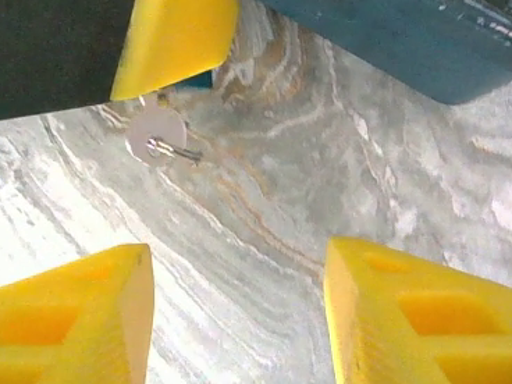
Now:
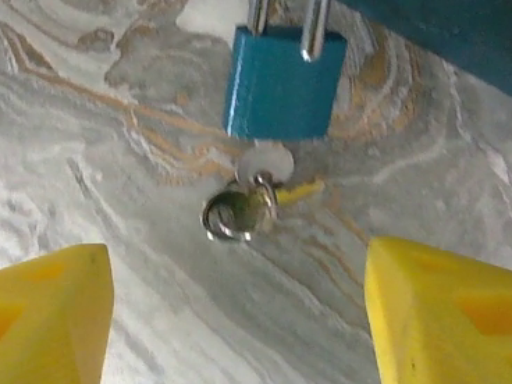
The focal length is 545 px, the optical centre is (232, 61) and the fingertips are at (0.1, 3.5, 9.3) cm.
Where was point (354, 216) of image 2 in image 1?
[251, 161]
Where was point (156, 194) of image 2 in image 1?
[104, 140]
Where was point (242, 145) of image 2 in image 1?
[170, 105]
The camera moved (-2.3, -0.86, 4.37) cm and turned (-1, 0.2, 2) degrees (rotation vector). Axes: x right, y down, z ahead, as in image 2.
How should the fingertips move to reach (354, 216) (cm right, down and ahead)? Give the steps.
In image 1: (251, 161)
Lens distortion: small
Corrected for the turn = (251, 161) rotated by (1, -0.2, -2) degrees = (252, 151)
Disparity in x = 252 - 354 = -102 px
Pixels from centre = 252 - 232 = 20 px
Depth = (focal length × move right - pixels from centre × move ahead) / disparity = (545 × (-2.3) - 20 × 4.37) / (-102) = (-1253.5 - 87.4) / (-102) = -1340.9 / (-102) = 13.1 cm
Right of the camera = (x - centre x) × depth / focal length = (354 - 232) × 13.1 / 545 = 2.9 cm
Down from the camera = (y - centre y) × depth / focal length = (216 - 61) × 13.1 / 545 = 3.7 cm
From the fingertips = (right, down, depth) - fingertips = (2.9, 3.7, 13.1) - (0.1, 3.5, 9.3) = (2.8, 0.2, 3.8) cm
Is that point where the fingertips would close? no
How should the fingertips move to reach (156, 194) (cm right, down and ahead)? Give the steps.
In image 1: (104, 140)
Lens distortion: small
Corrected for the turn = (104, 140) rotated by (1, -0.2, -2) degrees = (105, 135)
Disparity in y = 135 - 194 = -59 px
Pixels from centre = 135 - 61 = 74 px
Depth = (focal length × move down - pixels from centre × move ahead) / disparity = (545 × (-0.86) - 74 × 4.37) / (-59) = (-468.7 - 323.38) / (-59) = -792.08 / (-59) = 13.4 cm
Right of the camera = (x - centre x) × depth / focal length = (156 - 232) × 13.4 / 545 = -1.9 cm
Down from the camera = (y - centre y) × depth / focal length = (194 - 61) × 13.4 / 545 = 3.3 cm
From the fingertips = (right, down, depth) - fingertips = (-1.9, 3.3, 13.4) - (0.1, 3.5, 9.3) = (-2.0, -0.2, 4.1) cm
Is that point where the fingertips would close? no
